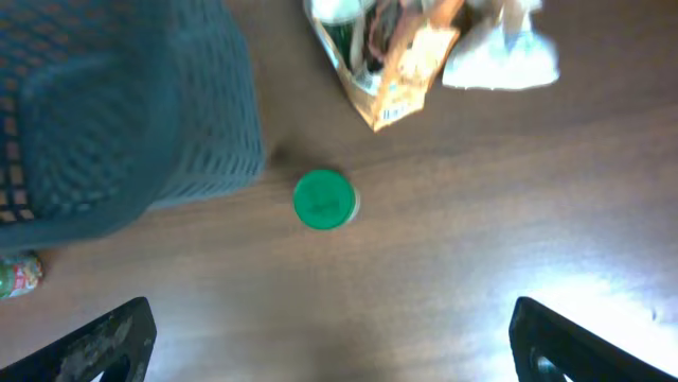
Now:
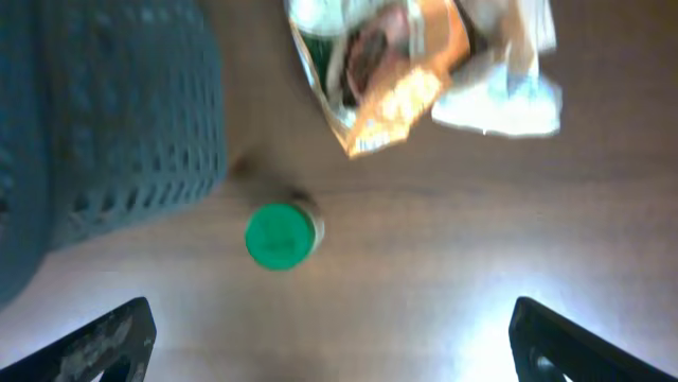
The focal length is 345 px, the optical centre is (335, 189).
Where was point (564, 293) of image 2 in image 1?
[589, 227]
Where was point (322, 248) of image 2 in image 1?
[359, 217]
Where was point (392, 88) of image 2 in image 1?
[410, 43]
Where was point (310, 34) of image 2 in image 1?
[332, 23]
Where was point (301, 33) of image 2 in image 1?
[323, 24]
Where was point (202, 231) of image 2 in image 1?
[249, 217]
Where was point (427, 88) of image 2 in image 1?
[438, 44]
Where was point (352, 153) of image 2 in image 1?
[376, 126]
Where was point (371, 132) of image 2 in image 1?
[393, 97]
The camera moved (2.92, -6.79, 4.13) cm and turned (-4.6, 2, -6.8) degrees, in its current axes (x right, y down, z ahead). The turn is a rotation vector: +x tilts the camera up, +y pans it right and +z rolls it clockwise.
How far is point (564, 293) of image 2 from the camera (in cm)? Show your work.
Match in image 1: (589, 227)
Lens distortion: small
Corrected for the turn = (589, 227) rotated by (4.6, -2, 6.8) degrees = (564, 227)
Parallax in y = 227 - 293 = -66 px
Pixels from centre = 227 - 189 = 38 px
Depth = (focal length * move down - pixels from centre * move ahead) / parallax = (345 * (-6.79) - 38 * 4.13) / (-66) = (-2342.55 - 156.94) / (-66) = -2499.49 / (-66) = 37.9 cm
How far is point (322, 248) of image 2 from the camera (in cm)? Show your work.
Match in image 1: (359, 217)
Lens distortion: small
Corrected for the turn = (359, 217) rotated by (4.6, -2, 6.8) degrees = (345, 191)
Parallax in y = 191 - 248 = -57 px
Pixels from centre = 191 - 189 = 2 px
Depth = (focal length * move down - pixels from centre * move ahead) / parallax = (345 * (-6.79) - 2 * 4.13) / (-57) = (-2342.55 - 8.26) / (-57) = -2350.81 / (-57) = 41.2 cm
